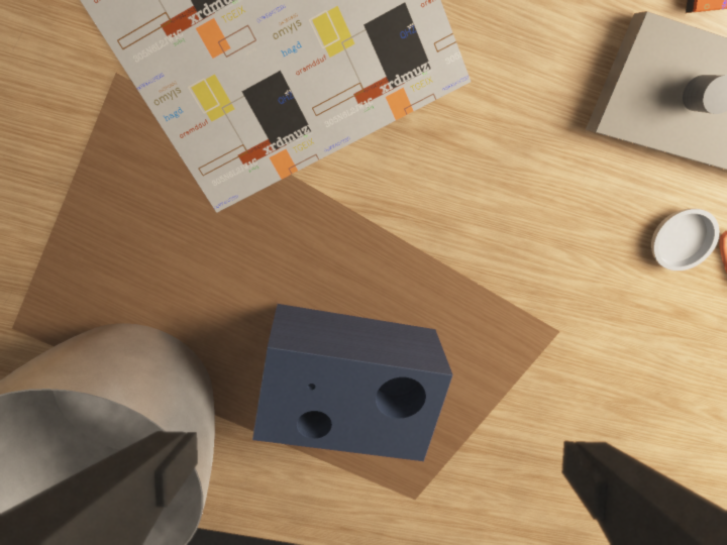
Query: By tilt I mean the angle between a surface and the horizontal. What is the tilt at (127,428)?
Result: 0 deg
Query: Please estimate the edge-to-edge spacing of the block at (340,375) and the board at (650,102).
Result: 0.196 m
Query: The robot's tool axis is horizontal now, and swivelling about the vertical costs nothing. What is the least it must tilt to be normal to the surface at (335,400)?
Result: 90 deg
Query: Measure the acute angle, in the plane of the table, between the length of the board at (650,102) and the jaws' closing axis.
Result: 15 deg
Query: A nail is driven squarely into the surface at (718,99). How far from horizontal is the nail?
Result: 90 deg
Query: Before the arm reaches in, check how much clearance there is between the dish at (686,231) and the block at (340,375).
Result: 0.188 m
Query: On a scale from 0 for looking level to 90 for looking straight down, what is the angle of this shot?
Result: 67 deg
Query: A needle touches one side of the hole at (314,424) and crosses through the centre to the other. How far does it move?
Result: 0.027 m
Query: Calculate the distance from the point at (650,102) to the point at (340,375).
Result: 0.294 m
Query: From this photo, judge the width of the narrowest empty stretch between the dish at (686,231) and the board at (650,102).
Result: 0.033 m
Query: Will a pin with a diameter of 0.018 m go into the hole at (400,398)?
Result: yes
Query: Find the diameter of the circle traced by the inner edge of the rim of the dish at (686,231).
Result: 0.046 m
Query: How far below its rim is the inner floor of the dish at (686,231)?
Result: 0.007 m
